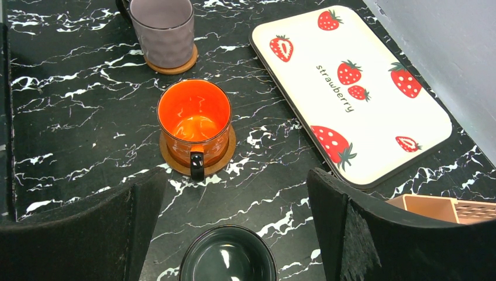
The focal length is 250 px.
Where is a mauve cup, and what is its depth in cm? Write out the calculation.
Position in the image: (161, 17)
Endpoints: (136, 34), (193, 34)
Size in pixels = 193 - 136 = 57 px
Real size ≈ 8.0 cm
Distance = focal length × real size / size in pixels = 250 × 8.0 / 57 = 35.1 cm
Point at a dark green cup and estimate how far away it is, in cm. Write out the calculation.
Position in the image: (228, 256)
Endpoints: (186, 252), (271, 252)
Size in pixels = 271 - 186 = 85 px
Real size ≈ 10.1 cm
Distance = focal length × real size / size in pixels = 250 × 10.1 / 85 = 29.7 cm
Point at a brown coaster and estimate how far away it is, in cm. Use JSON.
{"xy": [171, 71], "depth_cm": 41.7}
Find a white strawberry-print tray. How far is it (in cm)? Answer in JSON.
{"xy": [376, 121], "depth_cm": 43.7}
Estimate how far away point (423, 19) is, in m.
0.50
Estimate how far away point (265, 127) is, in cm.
40.5
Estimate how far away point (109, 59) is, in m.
0.42
